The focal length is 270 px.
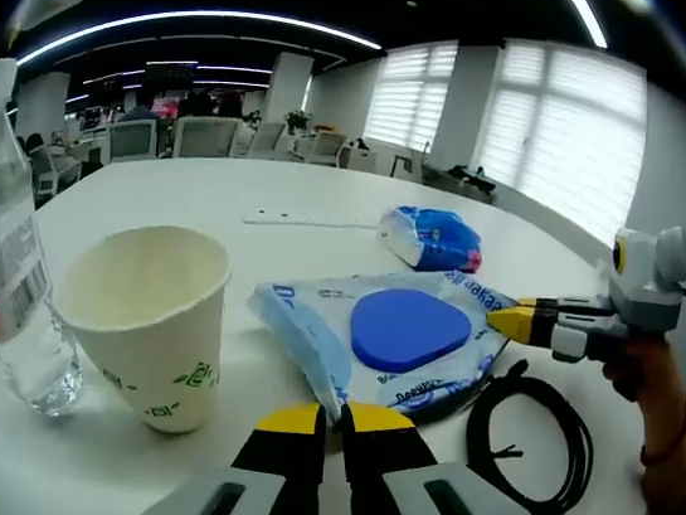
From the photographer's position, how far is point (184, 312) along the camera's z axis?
6.8cm

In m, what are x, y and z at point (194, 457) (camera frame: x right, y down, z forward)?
(-0.073, 0.095, 0.086)

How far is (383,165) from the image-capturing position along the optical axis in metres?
3.706

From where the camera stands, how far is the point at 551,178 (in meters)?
1.695

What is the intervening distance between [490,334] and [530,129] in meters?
2.684

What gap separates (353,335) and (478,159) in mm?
2863

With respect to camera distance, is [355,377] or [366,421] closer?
[366,421]

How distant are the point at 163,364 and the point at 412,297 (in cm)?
18.0

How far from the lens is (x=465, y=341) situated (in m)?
0.180

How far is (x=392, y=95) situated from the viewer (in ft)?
12.458

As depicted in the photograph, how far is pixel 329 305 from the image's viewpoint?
0.610ft

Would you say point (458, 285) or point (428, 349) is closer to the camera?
point (428, 349)

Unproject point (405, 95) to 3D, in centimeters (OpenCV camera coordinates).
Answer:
(96.7, -255.2, 349.5)

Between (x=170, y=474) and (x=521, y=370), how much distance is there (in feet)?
0.823

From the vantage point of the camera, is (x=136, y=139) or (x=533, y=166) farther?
(x=533, y=166)

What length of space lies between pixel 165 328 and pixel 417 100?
413.8cm

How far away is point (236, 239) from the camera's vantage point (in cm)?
29.5

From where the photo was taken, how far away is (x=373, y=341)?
159mm

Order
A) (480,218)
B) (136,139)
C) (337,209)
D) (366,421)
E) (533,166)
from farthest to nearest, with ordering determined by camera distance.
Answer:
(533,166), (136,139), (480,218), (337,209), (366,421)

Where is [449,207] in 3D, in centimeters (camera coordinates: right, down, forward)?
(37.0, -17.9, 85.8)

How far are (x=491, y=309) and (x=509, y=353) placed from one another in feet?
0.195

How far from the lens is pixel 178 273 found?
0.359ft

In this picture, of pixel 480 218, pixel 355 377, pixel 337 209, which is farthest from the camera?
pixel 480 218
